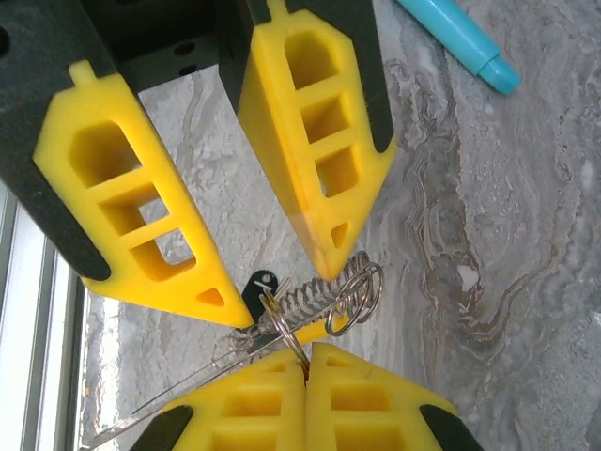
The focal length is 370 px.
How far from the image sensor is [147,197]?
0.261 feet

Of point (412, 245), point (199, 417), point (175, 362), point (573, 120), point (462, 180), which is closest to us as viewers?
point (199, 417)

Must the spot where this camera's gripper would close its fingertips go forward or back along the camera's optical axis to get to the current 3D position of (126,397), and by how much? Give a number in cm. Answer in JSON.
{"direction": "forward", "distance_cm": 14.4}

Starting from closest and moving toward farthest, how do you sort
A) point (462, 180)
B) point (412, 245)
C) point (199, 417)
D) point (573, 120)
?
point (199, 417) → point (412, 245) → point (462, 180) → point (573, 120)

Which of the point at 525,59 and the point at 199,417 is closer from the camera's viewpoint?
the point at 199,417

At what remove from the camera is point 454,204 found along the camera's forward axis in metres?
0.323

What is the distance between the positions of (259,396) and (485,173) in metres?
0.331

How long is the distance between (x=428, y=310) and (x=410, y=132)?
0.164 metres

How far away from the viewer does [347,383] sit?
0.071 m

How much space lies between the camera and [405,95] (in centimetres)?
35.6

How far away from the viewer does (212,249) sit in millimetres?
79

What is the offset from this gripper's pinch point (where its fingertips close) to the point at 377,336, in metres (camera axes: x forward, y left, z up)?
(0.181, -0.055, -0.048)

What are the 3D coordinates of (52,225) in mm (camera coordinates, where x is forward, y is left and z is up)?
(67, 46, 0)

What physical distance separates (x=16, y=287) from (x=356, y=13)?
286mm

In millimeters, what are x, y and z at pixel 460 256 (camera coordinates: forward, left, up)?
(306, -133, -26)

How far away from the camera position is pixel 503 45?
401mm

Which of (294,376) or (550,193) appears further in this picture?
(550,193)

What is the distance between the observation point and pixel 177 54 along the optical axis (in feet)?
0.340

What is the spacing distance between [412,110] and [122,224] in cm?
33.0

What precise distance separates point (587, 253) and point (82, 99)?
398 millimetres

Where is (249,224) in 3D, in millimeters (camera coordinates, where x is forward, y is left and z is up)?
(289, 41, 1)

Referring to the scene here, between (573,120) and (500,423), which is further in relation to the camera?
(573,120)

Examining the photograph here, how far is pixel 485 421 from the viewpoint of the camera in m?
0.265

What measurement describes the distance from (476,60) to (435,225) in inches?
6.98

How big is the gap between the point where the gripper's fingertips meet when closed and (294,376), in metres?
0.020

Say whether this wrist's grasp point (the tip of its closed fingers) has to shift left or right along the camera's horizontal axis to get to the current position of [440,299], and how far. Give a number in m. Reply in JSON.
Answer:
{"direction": "right", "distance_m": 0.110}

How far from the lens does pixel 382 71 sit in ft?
0.266
